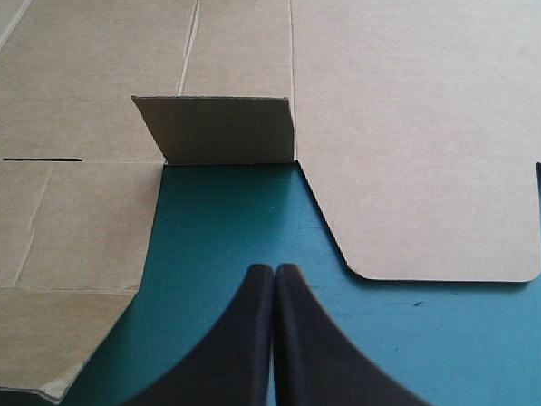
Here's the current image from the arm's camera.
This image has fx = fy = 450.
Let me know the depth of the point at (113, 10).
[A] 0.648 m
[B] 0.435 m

B

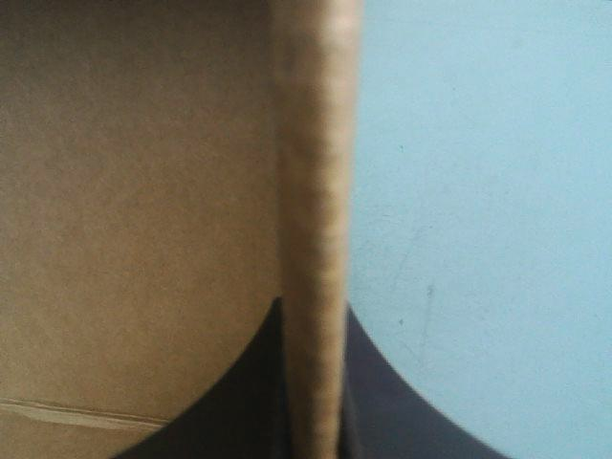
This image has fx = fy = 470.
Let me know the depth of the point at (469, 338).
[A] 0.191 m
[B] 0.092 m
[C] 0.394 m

C

